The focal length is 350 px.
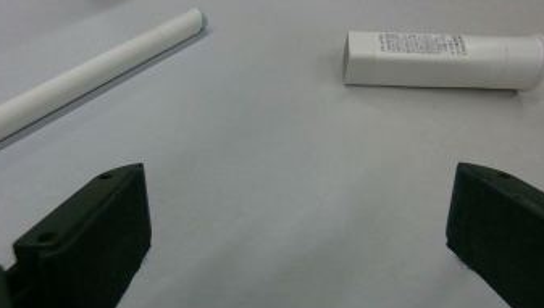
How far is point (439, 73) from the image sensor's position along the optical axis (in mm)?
164

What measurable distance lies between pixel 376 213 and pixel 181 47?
0.136m

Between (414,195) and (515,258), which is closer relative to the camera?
(515,258)

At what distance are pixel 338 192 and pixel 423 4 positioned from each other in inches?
6.03

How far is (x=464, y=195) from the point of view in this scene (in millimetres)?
86

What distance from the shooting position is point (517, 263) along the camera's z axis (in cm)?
7.0

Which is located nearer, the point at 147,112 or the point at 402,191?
the point at 402,191

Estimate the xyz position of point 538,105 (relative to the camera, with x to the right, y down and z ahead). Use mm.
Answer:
(133, -24, 173)

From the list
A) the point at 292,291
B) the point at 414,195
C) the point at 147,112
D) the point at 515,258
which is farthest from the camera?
the point at 147,112

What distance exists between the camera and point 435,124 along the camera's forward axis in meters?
0.166

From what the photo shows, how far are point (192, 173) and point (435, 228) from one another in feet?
0.329

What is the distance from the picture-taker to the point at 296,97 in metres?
0.175

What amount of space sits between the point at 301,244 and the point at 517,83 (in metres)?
0.129

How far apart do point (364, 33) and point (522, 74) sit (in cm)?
7.5

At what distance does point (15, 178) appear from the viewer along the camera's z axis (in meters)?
0.146

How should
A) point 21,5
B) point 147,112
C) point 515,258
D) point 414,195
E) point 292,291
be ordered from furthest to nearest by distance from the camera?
point 21,5 > point 147,112 > point 414,195 > point 292,291 > point 515,258

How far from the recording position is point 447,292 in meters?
0.123

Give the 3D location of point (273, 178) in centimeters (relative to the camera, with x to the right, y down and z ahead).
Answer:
(0.1, 1.0, 14.8)

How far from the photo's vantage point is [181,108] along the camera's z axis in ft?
0.556

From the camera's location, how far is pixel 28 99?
0.160 metres

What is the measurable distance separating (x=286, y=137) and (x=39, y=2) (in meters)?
0.184

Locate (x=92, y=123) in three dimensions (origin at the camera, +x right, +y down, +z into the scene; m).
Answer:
(-0.084, -0.014, 0.164)

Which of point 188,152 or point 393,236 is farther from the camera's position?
point 188,152
